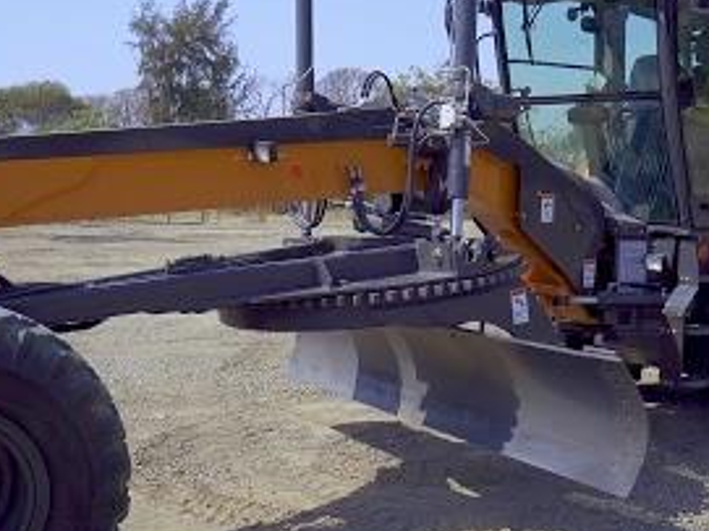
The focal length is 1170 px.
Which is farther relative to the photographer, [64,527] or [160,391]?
[160,391]

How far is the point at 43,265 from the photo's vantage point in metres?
17.2

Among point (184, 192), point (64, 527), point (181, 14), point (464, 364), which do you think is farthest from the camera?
point (181, 14)

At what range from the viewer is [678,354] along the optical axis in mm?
6172

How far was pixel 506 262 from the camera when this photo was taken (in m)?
5.34

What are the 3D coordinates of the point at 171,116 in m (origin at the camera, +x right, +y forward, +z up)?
(-5.47, 35.13, 4.46)

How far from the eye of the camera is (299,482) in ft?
19.1

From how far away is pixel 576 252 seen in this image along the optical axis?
20.3 ft

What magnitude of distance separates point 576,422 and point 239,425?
2.47 meters

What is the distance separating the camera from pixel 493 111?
18.1ft

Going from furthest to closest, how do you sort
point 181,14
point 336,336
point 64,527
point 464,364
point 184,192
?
1. point 181,14
2. point 336,336
3. point 464,364
4. point 184,192
5. point 64,527

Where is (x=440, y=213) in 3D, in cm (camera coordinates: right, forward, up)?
(42, 572, 26)

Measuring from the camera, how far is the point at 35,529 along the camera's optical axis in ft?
12.0

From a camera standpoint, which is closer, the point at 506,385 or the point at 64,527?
the point at 64,527

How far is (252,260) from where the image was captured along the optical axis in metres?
5.30

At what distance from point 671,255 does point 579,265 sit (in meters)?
0.61

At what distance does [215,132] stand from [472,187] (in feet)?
4.78

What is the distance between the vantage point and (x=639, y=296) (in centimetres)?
628

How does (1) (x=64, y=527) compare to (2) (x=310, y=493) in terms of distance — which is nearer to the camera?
(1) (x=64, y=527)

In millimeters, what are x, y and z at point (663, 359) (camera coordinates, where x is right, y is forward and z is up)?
(1668, 6260, -508)

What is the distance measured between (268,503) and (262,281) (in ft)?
4.04

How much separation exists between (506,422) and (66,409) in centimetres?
253

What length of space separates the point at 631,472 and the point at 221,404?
133 inches
